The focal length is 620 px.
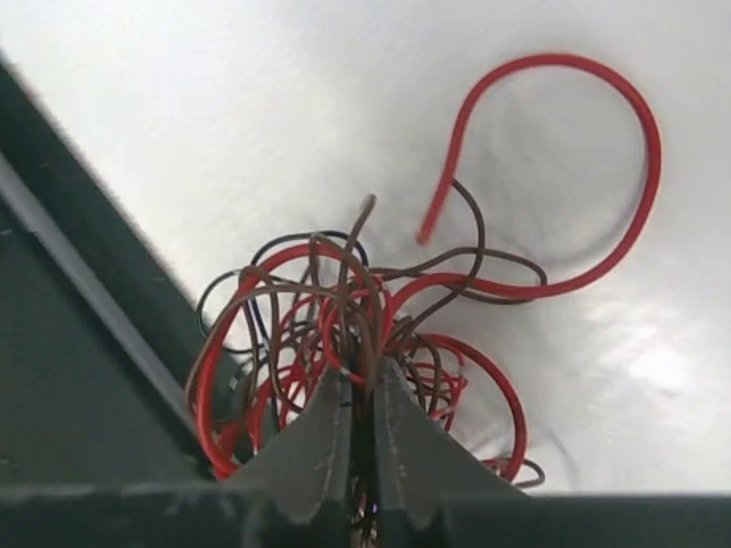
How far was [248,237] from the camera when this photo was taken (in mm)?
200

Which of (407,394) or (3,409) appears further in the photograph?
(3,409)

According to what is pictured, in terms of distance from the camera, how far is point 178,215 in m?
0.21

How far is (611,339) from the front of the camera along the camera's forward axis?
17.7 cm

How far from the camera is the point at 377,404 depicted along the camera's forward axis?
0.365 ft

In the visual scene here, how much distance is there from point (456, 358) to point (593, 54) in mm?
93

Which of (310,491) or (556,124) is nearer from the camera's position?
(310,491)

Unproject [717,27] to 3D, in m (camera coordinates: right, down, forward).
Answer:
(0.091, -0.064, 0.161)

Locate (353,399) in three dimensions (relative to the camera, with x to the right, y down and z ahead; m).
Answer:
(-0.002, 0.025, 0.120)

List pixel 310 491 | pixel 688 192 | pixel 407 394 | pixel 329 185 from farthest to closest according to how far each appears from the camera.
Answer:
pixel 329 185 > pixel 688 192 > pixel 407 394 > pixel 310 491

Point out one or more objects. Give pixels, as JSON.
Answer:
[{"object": "cables", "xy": [337, 324]}]

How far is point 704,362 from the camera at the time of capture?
0.17m

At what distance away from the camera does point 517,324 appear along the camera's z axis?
0.18m

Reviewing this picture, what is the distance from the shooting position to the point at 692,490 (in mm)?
177

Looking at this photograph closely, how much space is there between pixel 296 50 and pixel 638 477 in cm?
16.3

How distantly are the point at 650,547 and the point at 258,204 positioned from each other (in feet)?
0.58

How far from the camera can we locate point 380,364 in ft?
0.45

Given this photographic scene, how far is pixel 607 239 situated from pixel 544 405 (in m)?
0.05
